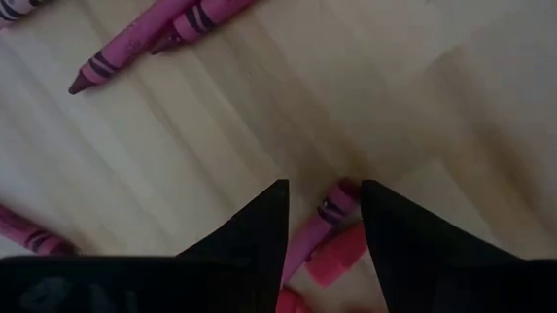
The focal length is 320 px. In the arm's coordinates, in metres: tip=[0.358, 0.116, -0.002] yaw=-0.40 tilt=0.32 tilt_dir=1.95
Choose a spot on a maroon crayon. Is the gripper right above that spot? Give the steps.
Maroon crayon: pixel (330, 211)
Going straight down, the gripper lands at: (329, 195)
Error right in the picture: about 0.001 m
Error up in the picture: about -0.003 m
Picture right, in the arm's axes = (cos(yaw), sin(yaw)) = (cos(-0.40), sin(-0.40)) = (0.921, -0.389)
Picture up, in the arm's axes = (-sin(yaw), cos(yaw)) = (0.389, 0.921)
Move = error right * picture right + error up * picture up = 0.001 * (0.921, -0.389) + (-0.003) * (0.389, 0.921) = (0.000, -0.003) m
Goal = tip + move = (0.358, 0.116) + (0.000, -0.003) = (0.358, 0.113) m
Length of the move = sqrt(0.000^2 + (-0.003)^2) = 0.003 m
Lined up (within 0.02 m)? 0.003 < 0.02, so yes
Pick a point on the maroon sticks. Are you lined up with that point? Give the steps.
Maroon sticks: pixel (148, 39)
Going straight down, the gripper lands at: (329, 195)
Error right in the picture: about -0.061 m
Error up in the picture: about 0.054 m
Picture right, in the arm's axes = (cos(yaw), sin(yaw)) = (cos(-0.40), sin(-0.40)) = (0.921, -0.389)
Picture up, in the arm's axes = (-sin(yaw), cos(yaw)) = (0.389, 0.921)
Move = error right * picture right + error up * picture up = -0.061 * (0.921, -0.389) + 0.054 * (0.389, 0.921) = (-0.035, 0.073) m
Goal = tip + move = (0.358, 0.116) + (-0.035, 0.073) = (0.323, 0.189) m
Length of the move = sqrt((-0.035)^2 + 0.073^2) = 0.081 m
Lined up (within 0.02 m)? 0.081 >= 0.02, so no
